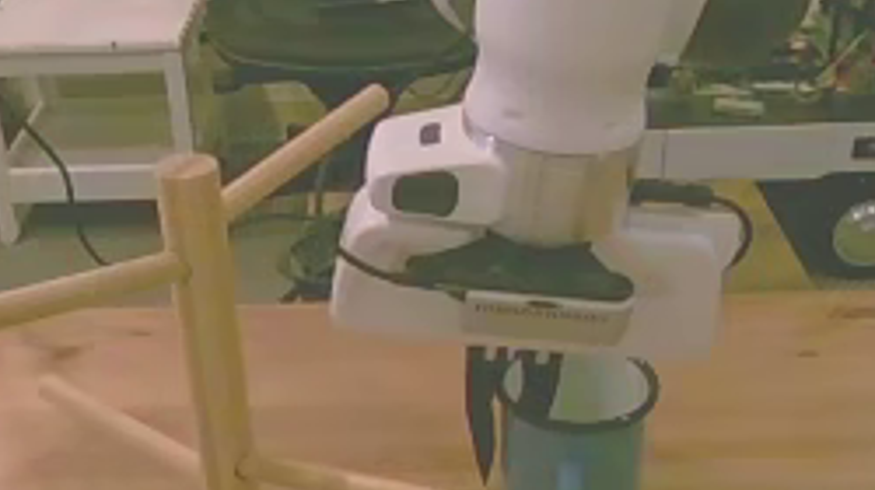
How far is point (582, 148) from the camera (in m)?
0.623
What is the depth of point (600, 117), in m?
0.619
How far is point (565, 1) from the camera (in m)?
0.583
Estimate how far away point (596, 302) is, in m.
0.700
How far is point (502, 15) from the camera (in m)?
0.603
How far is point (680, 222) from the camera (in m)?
0.683
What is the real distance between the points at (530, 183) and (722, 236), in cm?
11.9
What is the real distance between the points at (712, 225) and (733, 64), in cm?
8.4
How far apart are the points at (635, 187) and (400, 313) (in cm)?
13.3
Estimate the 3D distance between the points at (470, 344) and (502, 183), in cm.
11.3
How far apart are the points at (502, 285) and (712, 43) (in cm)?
15.7
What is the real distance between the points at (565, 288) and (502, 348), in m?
0.051
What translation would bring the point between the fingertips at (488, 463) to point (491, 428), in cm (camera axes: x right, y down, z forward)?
0.0, -2.1, -2.8
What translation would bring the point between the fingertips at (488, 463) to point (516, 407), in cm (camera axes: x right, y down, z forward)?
1.2, -3.2, -3.7
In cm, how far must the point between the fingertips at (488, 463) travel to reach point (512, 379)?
6.8
